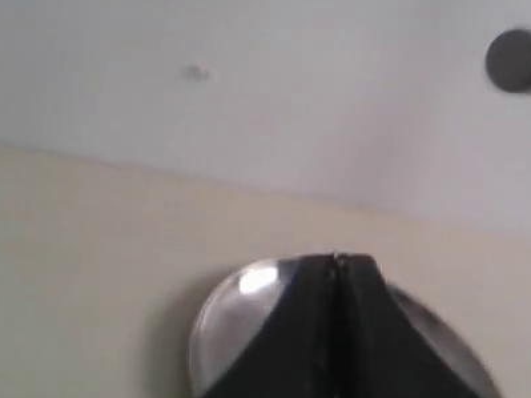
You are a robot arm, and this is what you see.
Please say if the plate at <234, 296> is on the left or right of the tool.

left

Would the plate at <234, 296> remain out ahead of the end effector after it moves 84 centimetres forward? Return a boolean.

false

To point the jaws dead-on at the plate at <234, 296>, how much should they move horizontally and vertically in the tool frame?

8.0 centimetres left, 24.0 centimetres down

